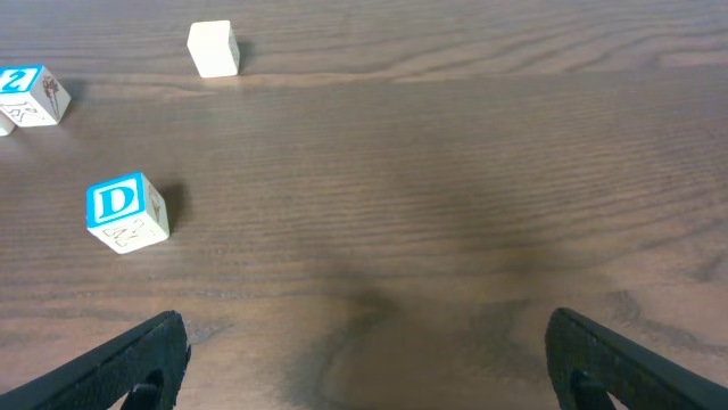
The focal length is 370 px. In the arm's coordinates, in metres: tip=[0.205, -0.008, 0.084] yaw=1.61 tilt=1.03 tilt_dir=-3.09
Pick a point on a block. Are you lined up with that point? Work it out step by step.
Block: pixel (127, 222)
Where the gripper would land if lowered vertically: (364, 392)
Offset right in the image ≈ -0.125 m
Offset up in the image ≈ 0.076 m
Image right, in the arm's axes = (cos(yaw), sin(yaw)) = (cos(1.61), sin(1.61)) = (-0.039, 0.999)
Image up, in the arm's axes = (-sin(yaw), cos(yaw)) = (-0.999, -0.039)
Move = offset right × image right + offset up × image up = -0.125 × (-0.039, 0.999) + 0.076 × (-0.999, -0.039) = (-0.071, -0.128) m
New position = tip + move = (0.205, -0.008) + (-0.071, -0.128) = (0.134, -0.136) m
Distance to move = √((-0.071)² + (-0.128)²) = 0.146 m
Lined up (within 0.02 m)? 0.146 ≥ 0.02, so no
